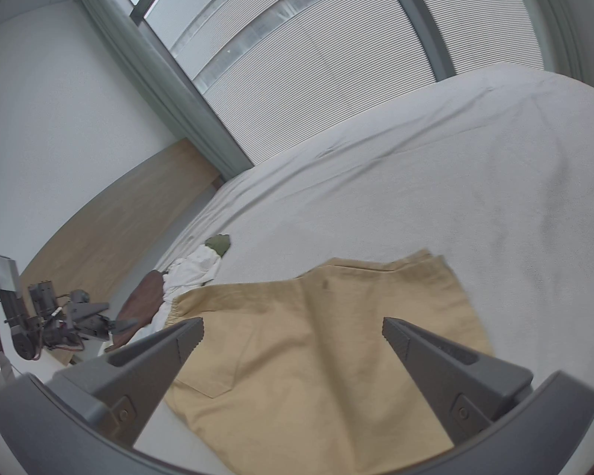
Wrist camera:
[request] Between the spot at pixel [206, 171] and the spot at pixel [359, 216], what's the distance? Use inches. Answer in a sentence.
[reply] The spot at pixel [359, 216] lies at a distance from the spot at pixel [206, 171] of about 51.1 in.
[request] Which one's further back, the spot at pixel [359, 216] or the spot at pixel [355, 149]? Answer in a sentence.
[reply] Between the spot at pixel [359, 216] and the spot at pixel [355, 149], the greater distance from the camera belongs to the spot at pixel [355, 149].
[request] is the spot at pixel [206, 171] nearer to camera compared to the spot at pixel [292, 190]
Yes or no?
[reply] no
